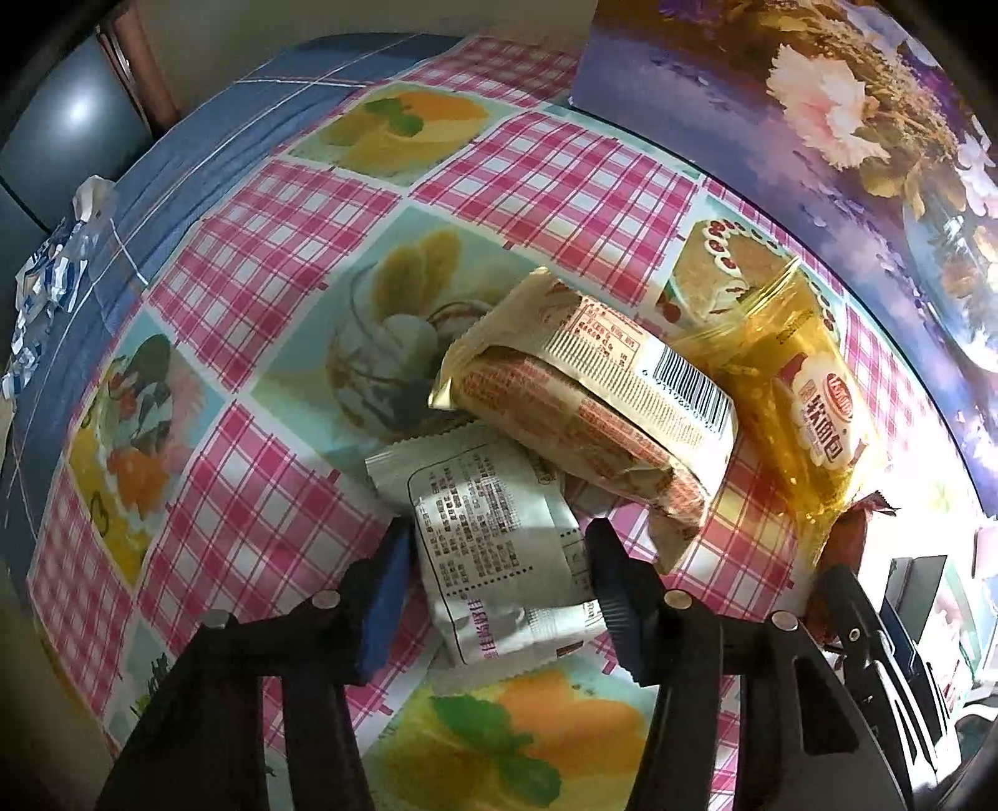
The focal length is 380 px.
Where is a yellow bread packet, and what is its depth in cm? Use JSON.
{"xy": [774, 356], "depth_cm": 10.0}
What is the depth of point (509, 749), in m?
0.105
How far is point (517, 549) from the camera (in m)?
0.106
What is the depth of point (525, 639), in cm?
10.1
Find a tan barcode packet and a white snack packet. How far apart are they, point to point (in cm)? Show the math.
Tan barcode packet: at (562, 373), depth: about 9.7 cm
White snack packet: at (504, 564), depth: about 10.5 cm
Difference across the image: about 5.5 cm
Depth difference = 10.5 - 9.7 = 0.8 cm
Distance = sqrt(difference across the image^2 + depth difference^2) = sqrt(5.5^2 + 0.8^2) = 5.6 cm
